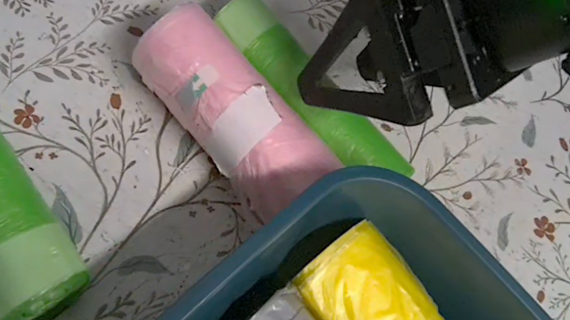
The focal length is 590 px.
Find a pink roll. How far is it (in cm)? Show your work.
Position in the image: (209, 84)
Opposite edges: (195, 139), (264, 81)
Size in the image = sqrt((264 - 195)^2 + (139 - 81)^2) = 90 px
Actual size: about 4.7 cm
Distance from the camera = focal length * actual size / size in the image = 590 * 4.7 / 90 = 30.8 cm
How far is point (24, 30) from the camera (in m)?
0.333
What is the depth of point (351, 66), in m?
0.316
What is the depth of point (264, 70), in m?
0.341
